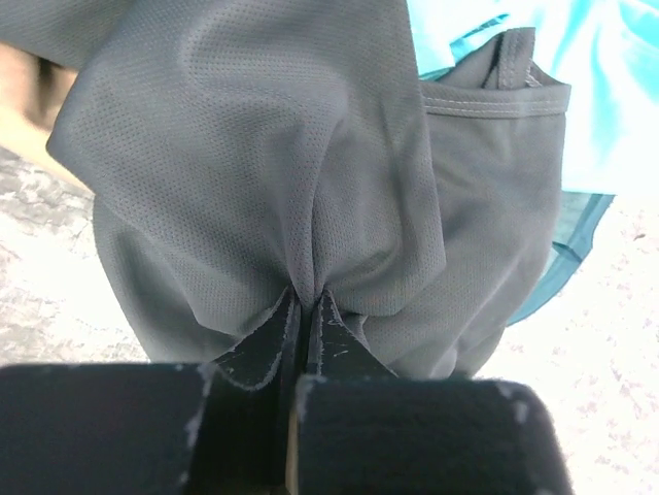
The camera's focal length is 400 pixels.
What's the camera's distance to pixel x=586, y=339, in cm? A rough figure will do. Don't use digits.
Thirty-five centimetres
What's the camera's distance to pixel x=491, y=315, in cm? A rough figure will do. Don't use digits.
Eighteen centimetres
What's the camera's distance to pixel x=386, y=18, in cm? A rough figure will do. Don't use digits.
Thirteen centimetres
What's the camera's distance to pixel x=171, y=139, in cm? A rough figure will do. Don't use digits.
Twelve centimetres
What's the camera's distance to pixel x=77, y=136, in cm? A rough figure will do. Don't use digits.
Eleven centimetres
What's the camera's distance to pixel x=430, y=206, in cm? A rough figure will do. Don't use digits.
Fourteen centimetres
For this image, is pixel x=581, y=143 less than 40 centimetres away from the camera?
Yes
Q: distance between pixel x=586, y=339 and pixel x=430, y=206, in cm? A rough figure will do. Don't use digits.
Thirty centimetres
